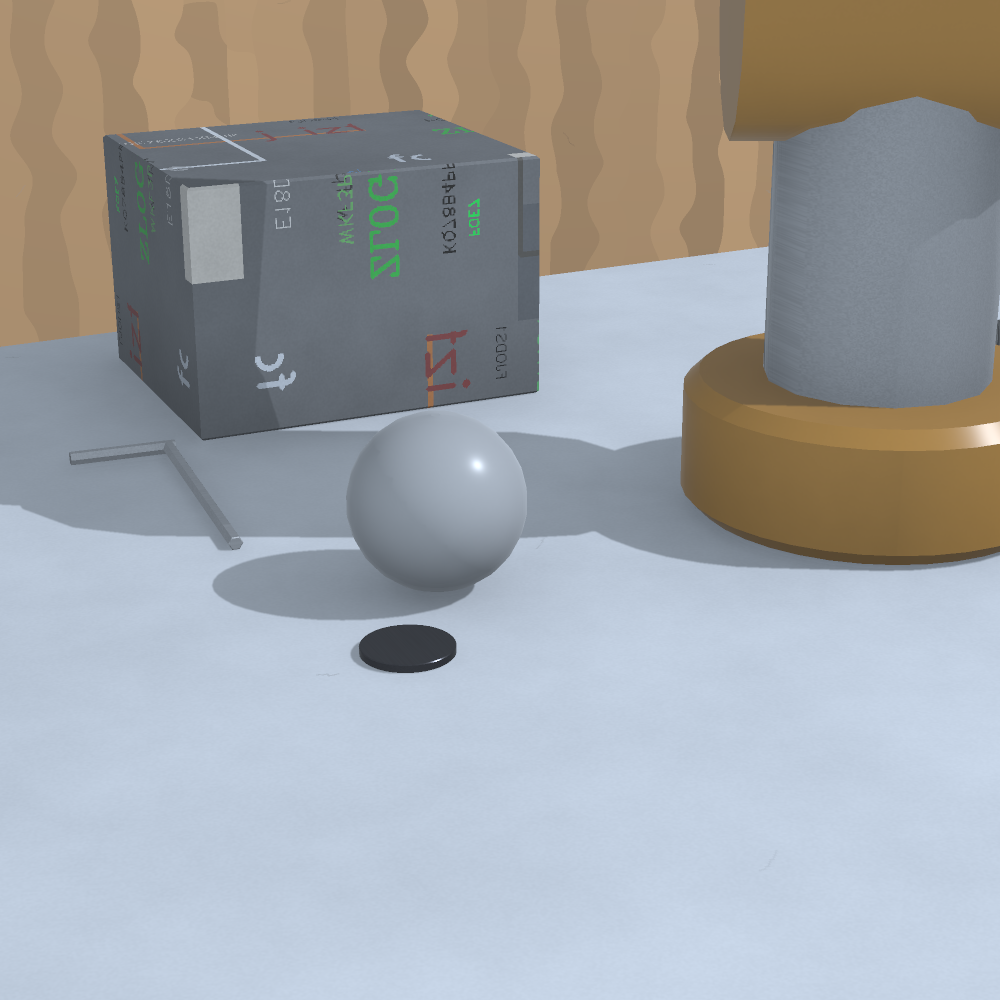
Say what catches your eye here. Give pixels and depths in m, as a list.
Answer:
- coin (407, 648): 0.439 m
- box (323, 268): 0.576 m

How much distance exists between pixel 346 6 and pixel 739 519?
24.49 inches

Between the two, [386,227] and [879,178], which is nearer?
[879,178]

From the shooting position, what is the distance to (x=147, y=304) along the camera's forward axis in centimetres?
61.0

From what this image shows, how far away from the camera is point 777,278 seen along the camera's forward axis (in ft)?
1.648

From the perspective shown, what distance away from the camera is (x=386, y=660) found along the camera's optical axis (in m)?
0.433

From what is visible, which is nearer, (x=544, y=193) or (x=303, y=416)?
(x=303, y=416)

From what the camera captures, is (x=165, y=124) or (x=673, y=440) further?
(x=165, y=124)

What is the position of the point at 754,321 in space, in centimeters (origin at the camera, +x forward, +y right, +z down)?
(69.7, 8.9, -6.2)

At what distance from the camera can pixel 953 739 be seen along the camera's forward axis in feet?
1.320

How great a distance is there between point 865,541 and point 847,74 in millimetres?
111

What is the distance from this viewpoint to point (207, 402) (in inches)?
22.60

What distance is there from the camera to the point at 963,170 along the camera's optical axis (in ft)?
1.553

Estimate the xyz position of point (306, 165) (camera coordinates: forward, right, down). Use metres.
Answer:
(0.581, -0.057, -0.098)

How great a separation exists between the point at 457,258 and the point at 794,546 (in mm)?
157

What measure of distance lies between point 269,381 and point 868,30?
0.690 ft

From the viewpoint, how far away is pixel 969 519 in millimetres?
483

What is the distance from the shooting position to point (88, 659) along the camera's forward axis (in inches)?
17.29
